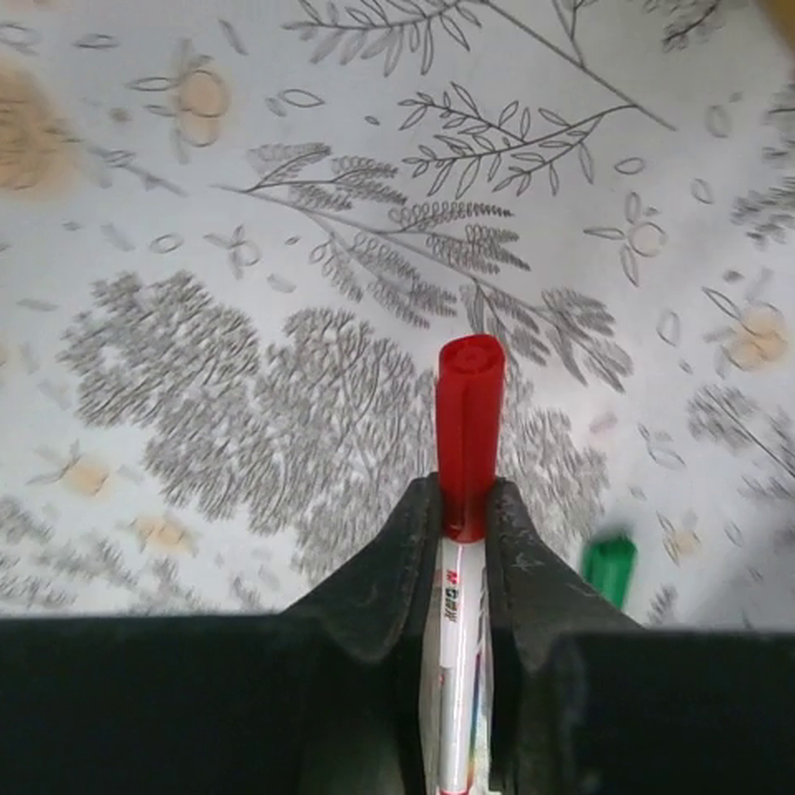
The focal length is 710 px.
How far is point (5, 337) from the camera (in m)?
0.190
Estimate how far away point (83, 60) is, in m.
0.156
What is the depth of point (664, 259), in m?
0.171
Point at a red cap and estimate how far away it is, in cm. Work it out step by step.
Pixel: (472, 356)
Endpoints: (470, 337), (470, 540)
Apparent size = 540 − 337 = 203 px
Real size ≈ 3.7 cm
Distance from the camera = focal length × real size ÷ apparent size = 710 × 3.7 ÷ 203 = 12.9 cm
